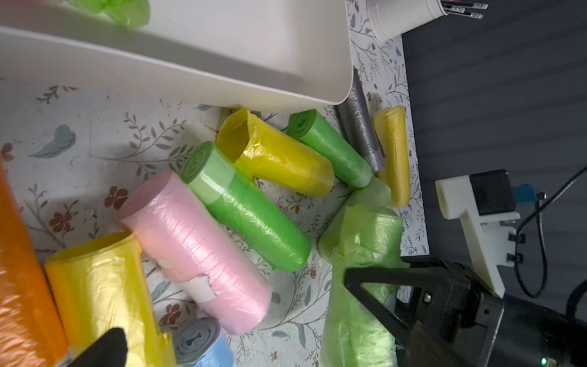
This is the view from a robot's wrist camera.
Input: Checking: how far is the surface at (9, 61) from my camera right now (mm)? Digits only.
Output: 127
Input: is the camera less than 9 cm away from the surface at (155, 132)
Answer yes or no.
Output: No.
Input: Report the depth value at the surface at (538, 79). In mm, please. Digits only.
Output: 586
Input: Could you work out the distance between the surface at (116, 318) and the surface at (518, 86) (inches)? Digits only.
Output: 29.3
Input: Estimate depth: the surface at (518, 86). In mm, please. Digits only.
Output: 604
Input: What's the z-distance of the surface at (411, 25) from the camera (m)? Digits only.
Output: 0.544
